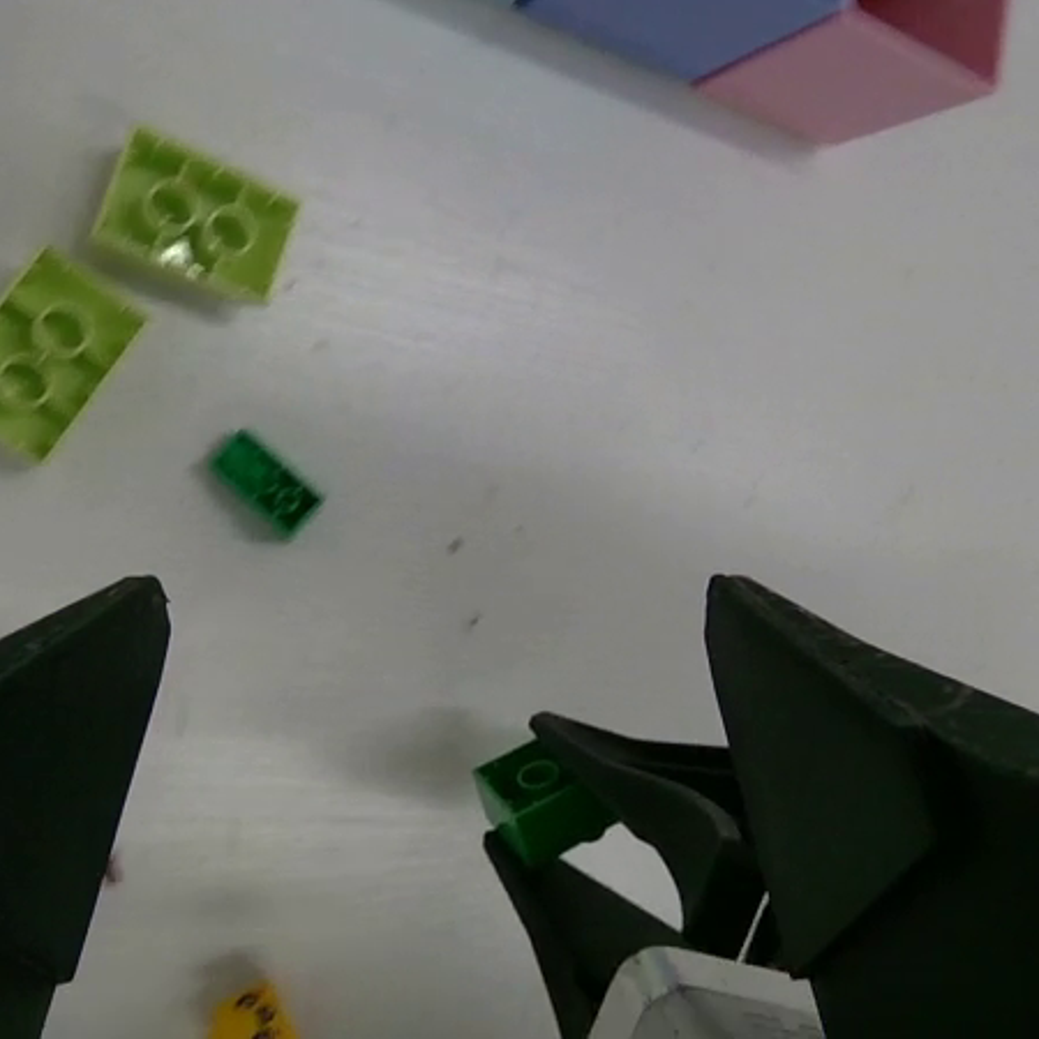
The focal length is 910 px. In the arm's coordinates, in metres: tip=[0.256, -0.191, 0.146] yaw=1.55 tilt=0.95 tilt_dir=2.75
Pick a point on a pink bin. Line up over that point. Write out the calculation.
Pink bin: at (910, 51)
Where the gripper would land: (238, 541)
Gap right in the image ≈ 0.192 m
Gap up in the image ≈ 0.150 m
Image right, in the arm's axes = (cos(yaw), sin(yaw)) = (cos(1.55), sin(1.55)) = (0.021, 1.000)
Image up, in the arm's axes = (-sin(yaw), cos(yaw)) = (-1.000, 0.021)
Move = gap right * image right + gap up * image up = 0.192 * (0.021, 1.000) + 0.150 * (-1.000, 0.021) = (-0.146, 0.195) m
Goal = tip + move = (0.256, -0.191) + (-0.146, 0.195) = (0.110, 0.004) m
Distance to move = sqrt((-0.146)^2 + 0.195^2) = 0.244 m
Already lined up (within 0.02 m)? 0.244 >= 0.02, so no
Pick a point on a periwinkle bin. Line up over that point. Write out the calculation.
Periwinkle bin: at (684, 1)
Where the gripper would land: (238, 541)
Gap right in the image ≈ 0.124 m
Gap up in the image ≈ 0.163 m
Image right, in the arm's axes = (cos(yaw), sin(yaw)) = (cos(1.55), sin(1.55)) = (0.021, 1.000)
Image up, in the arm's axes = (-sin(yaw), cos(yaw)) = (-1.000, 0.021)
Move = gap right * image right + gap up * image up = 0.124 * (0.021, 1.000) + 0.163 * (-1.000, 0.021) = (-0.160, 0.127) m
Goal = tip + move = (0.256, -0.191) + (-0.160, 0.127) = (0.096, -0.064) m
Distance to move = sqrt((-0.160)^2 + 0.127^2) = 0.204 m
Already lined up (within 0.02 m)? 0.204 >= 0.02, so no
